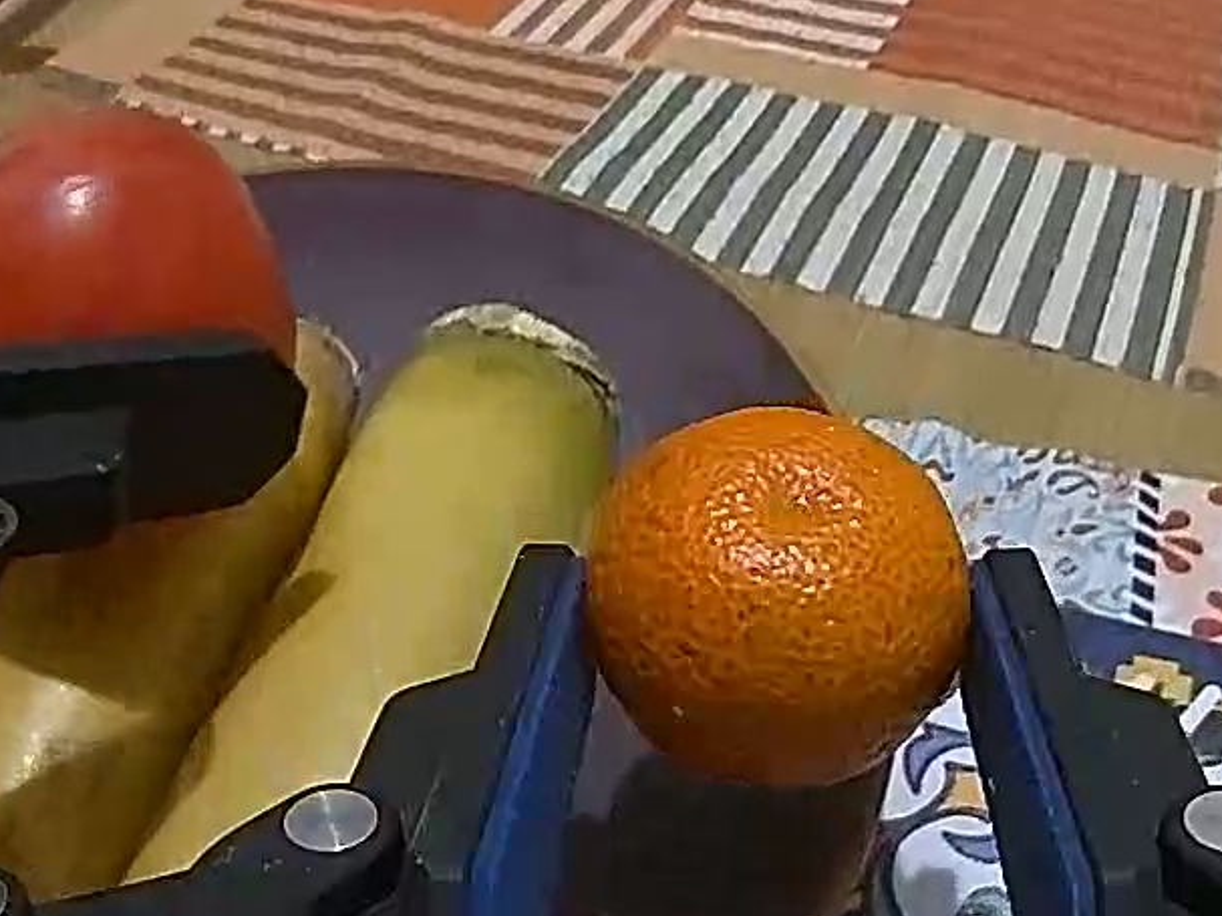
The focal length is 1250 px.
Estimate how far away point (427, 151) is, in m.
0.59
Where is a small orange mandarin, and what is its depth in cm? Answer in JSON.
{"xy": [774, 564], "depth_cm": 10.5}
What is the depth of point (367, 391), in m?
0.20
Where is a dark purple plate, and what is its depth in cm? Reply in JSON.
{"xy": [695, 908], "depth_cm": 12.6}
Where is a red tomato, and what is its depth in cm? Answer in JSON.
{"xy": [101, 228], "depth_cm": 11.1}
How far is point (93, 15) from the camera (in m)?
0.72
